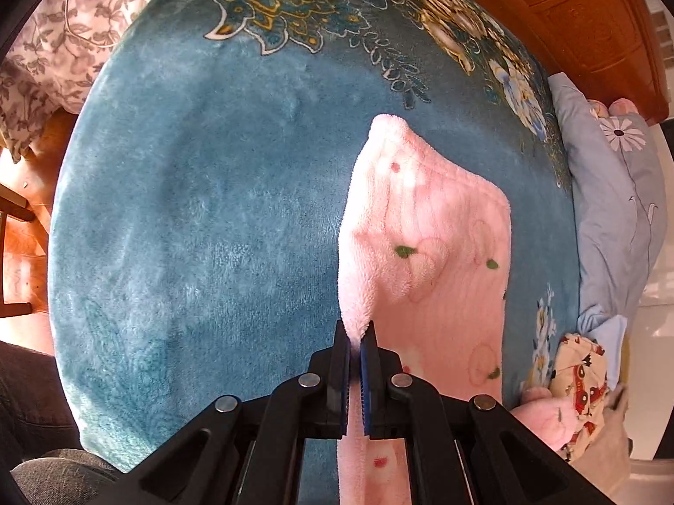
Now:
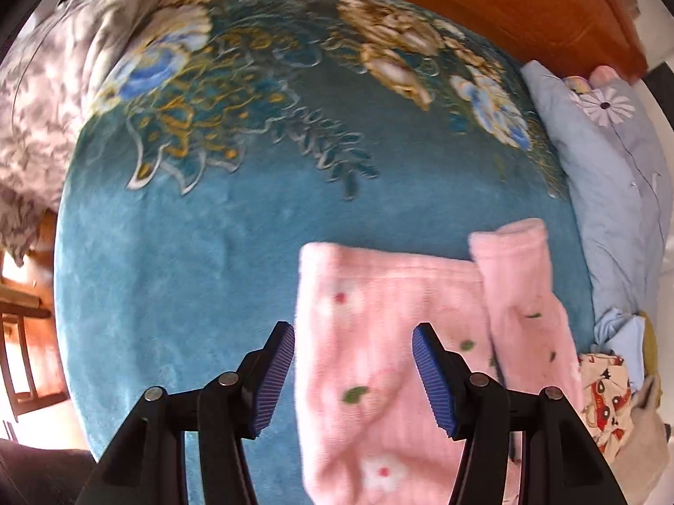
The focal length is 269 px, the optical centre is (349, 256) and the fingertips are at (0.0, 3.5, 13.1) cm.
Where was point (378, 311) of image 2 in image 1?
[425, 193]
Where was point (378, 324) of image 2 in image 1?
[425, 204]
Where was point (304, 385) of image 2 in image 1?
[353, 225]
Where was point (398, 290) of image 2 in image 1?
[443, 184]
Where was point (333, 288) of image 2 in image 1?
[392, 155]
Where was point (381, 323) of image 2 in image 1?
[428, 204]
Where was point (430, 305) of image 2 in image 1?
[469, 209]
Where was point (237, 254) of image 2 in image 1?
[305, 113]
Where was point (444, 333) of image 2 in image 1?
[477, 241]
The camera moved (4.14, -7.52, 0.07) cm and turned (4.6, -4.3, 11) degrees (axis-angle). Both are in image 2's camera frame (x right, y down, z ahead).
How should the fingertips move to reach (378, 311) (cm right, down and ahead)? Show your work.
In image 1: (425, 193)
Lens distortion: small
Corrected for the turn = (425, 193) rotated by (-4.6, 4.3, -11) degrees = (434, 199)
Parallax in y = 199 - 311 = -112 px
Pixels from centre = 199 - 256 = -57 px
Depth = (focal length × move down - pixels from centre × move ahead) / parallax = (269 × (-7.52) - (-57) × 0.07) / (-112) = (-2022.88 - (-3.99)) / (-112) = -2018.89 / (-112) = 18.0 cm
Right of the camera = (x - centre x) × depth / focal length = (378 - 349) × 18.0 / 269 = 1.9 cm
Down from the camera = (y - centre y) × depth / focal length = (311 - 256) × 18.0 / 269 = 3.7 cm
From the fingertips = (right, down, depth) - fingertips = (1.9, 3.7, 18.0) - (0.0, 3.5, 13.1) = (1.9, 0.2, 4.9) cm
Would closing now pinch that exact spot? no
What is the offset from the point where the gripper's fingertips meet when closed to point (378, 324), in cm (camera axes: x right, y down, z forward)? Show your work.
In image 1: (425, 204)
Lens distortion: small
Corrected for the turn = (425, 204) rotated by (-4.6, 4.3, -11) degrees = (436, 210)
Parallax in y = 210 - 324 = -114 px
Pixels from centre = 210 - 256 = -46 px
Depth = (focal length × move down - pixels from centre × move ahead) / parallax = (269 × (-7.52) - (-46) × 0.07) / (-114) = (-2022.88 - (-3.22)) / (-114) = -2019.66 / (-114) = 17.7 cm
Right of the camera ≈ 1.9 cm
Down from the camera ≈ 4.7 cm
From the fingertips = (right, down, depth) - fingertips = (1.9, 4.7, 17.7) - (0.0, 3.5, 13.1) = (1.9, 1.2, 4.6) cm
Would closing now pinch that exact spot? no
